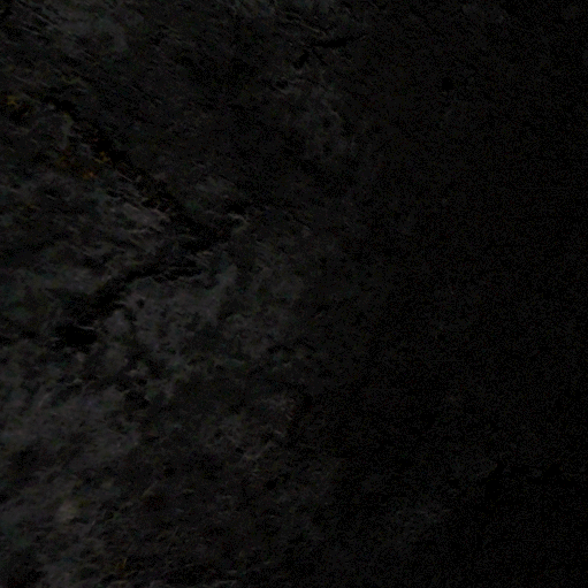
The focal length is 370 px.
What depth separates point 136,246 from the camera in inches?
37.7

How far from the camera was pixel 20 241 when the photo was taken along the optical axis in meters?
0.86

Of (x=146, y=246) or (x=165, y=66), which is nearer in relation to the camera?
(x=146, y=246)

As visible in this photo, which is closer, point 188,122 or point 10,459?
point 10,459

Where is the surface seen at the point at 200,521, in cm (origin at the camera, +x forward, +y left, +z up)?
(93, 25, -61)

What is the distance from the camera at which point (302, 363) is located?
3.61 ft

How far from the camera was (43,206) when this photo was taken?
2.91 ft

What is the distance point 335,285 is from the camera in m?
1.18

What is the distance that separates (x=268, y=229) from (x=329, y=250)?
0.21m

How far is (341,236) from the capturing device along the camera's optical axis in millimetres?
1203

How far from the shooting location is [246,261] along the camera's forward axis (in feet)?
3.51

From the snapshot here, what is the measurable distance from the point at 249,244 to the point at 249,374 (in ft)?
1.23

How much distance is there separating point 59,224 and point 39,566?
799mm

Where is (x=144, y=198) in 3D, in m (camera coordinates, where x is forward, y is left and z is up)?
(0.98, 0.39, 0.25)

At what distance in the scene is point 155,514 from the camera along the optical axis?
0.90m

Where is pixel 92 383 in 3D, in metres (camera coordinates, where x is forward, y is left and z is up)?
(0.88, 0.49, -0.22)

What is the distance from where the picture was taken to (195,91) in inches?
42.1

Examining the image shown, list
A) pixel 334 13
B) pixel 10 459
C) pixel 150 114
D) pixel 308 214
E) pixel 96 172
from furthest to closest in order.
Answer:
pixel 334 13
pixel 308 214
pixel 150 114
pixel 96 172
pixel 10 459

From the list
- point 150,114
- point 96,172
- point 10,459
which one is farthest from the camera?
point 150,114

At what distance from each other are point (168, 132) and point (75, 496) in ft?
3.13

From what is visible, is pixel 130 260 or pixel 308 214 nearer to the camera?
pixel 130 260

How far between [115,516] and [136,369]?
36 centimetres

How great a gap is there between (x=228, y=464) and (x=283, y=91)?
1117 millimetres
